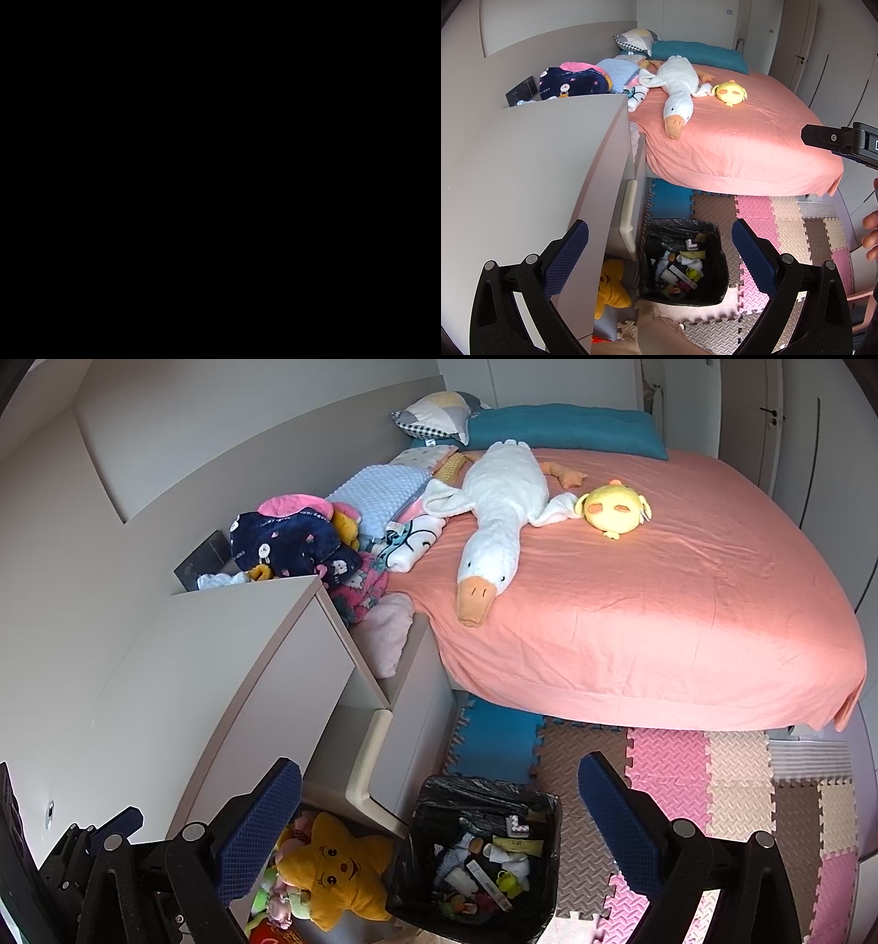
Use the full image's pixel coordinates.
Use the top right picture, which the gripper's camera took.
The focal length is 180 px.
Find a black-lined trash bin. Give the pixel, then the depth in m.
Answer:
(680, 222), 0.747 m

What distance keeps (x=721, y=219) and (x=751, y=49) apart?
396.9 centimetres

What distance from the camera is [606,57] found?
123.3 cm

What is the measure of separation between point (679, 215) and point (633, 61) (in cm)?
124.7

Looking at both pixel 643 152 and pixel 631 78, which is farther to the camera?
pixel 631 78

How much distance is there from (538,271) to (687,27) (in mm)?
3059

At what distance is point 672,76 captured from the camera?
903mm

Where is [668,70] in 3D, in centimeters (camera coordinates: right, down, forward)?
(5.4, -65.1, 93.1)

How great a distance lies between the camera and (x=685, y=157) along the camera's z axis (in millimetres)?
868

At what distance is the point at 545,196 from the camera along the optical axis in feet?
0.656

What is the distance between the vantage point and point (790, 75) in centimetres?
178.6

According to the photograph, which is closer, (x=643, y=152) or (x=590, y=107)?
(x=590, y=107)

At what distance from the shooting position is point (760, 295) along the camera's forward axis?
67.9 cm

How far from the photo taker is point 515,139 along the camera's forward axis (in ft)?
0.921

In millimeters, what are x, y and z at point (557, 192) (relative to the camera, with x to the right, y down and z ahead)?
(-135, 20, 205)

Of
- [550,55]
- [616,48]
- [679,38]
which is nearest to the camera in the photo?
[550,55]

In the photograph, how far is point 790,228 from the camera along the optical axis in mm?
917

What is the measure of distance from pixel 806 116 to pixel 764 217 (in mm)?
918
